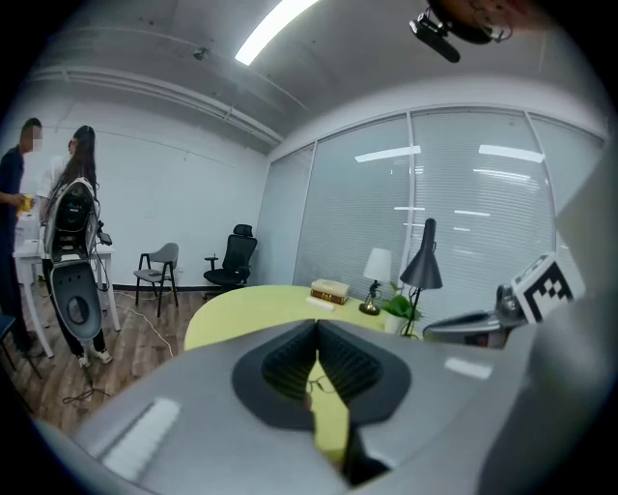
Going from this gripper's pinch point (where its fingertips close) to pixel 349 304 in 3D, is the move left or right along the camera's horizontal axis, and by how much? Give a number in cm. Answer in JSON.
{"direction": "right", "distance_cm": 22.9}

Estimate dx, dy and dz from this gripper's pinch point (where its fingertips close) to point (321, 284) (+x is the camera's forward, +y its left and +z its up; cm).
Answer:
(81.3, -4.9, -19.8)

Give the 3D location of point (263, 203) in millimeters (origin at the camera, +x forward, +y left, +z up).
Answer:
(2393, 850, 735)

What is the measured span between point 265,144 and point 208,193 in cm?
148.3

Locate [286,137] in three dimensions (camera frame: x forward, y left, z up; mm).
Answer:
(2156, 449, 1869)

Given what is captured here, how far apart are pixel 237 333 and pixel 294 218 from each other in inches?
57.97

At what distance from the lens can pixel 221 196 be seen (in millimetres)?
2084

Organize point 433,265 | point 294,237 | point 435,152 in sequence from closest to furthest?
point 433,265, point 435,152, point 294,237

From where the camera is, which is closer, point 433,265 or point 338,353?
point 338,353

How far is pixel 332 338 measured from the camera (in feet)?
0.277

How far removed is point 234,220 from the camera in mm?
2282

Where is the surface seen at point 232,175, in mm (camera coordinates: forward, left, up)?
(2144, 1355, 1194)

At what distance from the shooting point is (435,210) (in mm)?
812

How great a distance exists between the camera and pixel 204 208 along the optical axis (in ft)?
6.316

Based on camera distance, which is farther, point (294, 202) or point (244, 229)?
point (244, 229)

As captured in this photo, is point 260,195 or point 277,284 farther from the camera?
point 260,195

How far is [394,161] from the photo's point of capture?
1006mm

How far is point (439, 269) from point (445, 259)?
0.243ft

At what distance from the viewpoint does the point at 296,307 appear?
0.722 metres

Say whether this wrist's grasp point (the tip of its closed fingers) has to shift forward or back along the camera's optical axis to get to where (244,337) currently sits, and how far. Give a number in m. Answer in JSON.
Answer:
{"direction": "back", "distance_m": 0.040}

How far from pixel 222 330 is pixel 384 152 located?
5.225ft

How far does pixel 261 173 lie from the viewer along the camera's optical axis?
2.492 metres

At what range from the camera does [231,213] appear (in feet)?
7.316

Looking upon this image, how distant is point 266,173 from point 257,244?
1.360 m

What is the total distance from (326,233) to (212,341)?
121.8 centimetres

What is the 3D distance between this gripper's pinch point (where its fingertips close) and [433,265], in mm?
458

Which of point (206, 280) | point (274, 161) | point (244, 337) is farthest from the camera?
point (274, 161)
